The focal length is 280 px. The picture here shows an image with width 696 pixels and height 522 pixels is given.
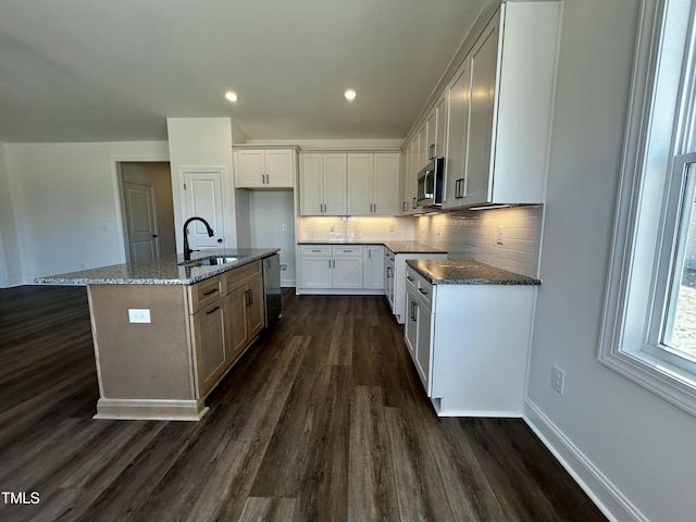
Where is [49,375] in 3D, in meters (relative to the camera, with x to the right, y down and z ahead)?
(-2.41, 0.93, 2.29)

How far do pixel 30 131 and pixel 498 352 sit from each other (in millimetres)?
7378

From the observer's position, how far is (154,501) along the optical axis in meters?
1.25

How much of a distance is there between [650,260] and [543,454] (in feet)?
3.70

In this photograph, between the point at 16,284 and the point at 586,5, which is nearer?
the point at 586,5

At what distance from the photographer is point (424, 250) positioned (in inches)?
134

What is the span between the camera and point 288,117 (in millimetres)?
4168

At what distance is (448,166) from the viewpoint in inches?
91.3

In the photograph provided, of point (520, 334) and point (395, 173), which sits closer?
point (520, 334)

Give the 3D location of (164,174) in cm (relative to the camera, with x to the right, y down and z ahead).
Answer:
(-414, -195, 639)

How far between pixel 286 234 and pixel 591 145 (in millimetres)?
4539

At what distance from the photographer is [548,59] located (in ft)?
5.16

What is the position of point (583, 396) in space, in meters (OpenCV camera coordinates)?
(1.15, 0.66, 1.38)

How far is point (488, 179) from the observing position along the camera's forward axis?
5.47 feet

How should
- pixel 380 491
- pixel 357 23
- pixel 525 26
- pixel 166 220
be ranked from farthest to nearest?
1. pixel 166 220
2. pixel 357 23
3. pixel 525 26
4. pixel 380 491

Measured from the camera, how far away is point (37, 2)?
7.48 ft

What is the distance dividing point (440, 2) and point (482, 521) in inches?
128

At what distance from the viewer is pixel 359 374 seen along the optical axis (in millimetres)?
2314

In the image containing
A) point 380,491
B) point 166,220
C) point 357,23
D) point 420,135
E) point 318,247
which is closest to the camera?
point 380,491

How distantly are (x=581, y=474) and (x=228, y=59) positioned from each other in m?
4.21

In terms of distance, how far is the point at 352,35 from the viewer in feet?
8.46

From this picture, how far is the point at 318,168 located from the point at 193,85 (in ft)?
6.44

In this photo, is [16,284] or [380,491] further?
[16,284]
